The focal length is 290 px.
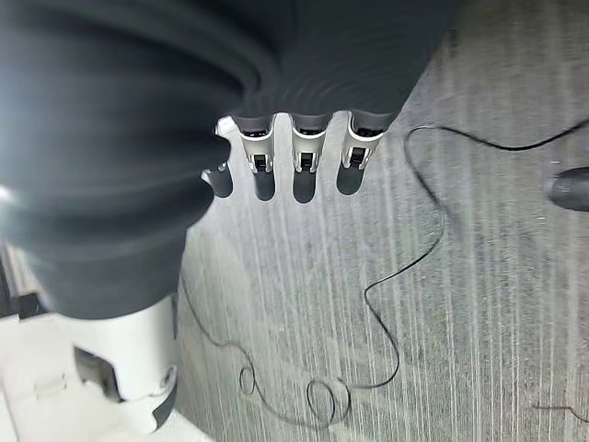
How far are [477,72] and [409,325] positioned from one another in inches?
21.40

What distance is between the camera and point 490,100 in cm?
52.9

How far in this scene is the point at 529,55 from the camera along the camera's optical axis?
0.48 meters

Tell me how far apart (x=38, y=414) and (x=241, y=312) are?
1.22 m

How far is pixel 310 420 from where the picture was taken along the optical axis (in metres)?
0.98

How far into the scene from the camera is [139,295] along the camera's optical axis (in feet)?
0.20

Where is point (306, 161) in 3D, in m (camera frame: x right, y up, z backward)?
(0.013, 0.039, -0.153)

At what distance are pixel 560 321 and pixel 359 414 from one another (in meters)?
0.56

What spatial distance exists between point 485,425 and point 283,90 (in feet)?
2.68

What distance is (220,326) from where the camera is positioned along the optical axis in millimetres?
1286

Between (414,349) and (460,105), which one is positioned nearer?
(460,105)

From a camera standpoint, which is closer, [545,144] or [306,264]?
[545,144]

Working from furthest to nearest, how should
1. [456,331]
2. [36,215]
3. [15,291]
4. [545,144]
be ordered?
[15,291], [456,331], [545,144], [36,215]

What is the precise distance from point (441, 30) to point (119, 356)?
0.11m

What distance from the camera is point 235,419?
1.32m

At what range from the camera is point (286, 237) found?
3.055 ft

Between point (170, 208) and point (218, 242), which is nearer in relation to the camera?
point (170, 208)

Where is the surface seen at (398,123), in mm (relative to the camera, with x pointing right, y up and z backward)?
(259, 249, -646)

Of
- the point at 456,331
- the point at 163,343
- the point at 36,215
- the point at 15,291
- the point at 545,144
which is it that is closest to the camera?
the point at 36,215

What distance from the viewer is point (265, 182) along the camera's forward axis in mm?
162

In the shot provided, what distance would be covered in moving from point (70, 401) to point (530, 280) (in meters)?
2.01

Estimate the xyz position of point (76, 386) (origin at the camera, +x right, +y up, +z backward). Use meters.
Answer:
(-1.093, -0.804, -1.540)

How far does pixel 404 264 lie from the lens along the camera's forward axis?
0.68 metres
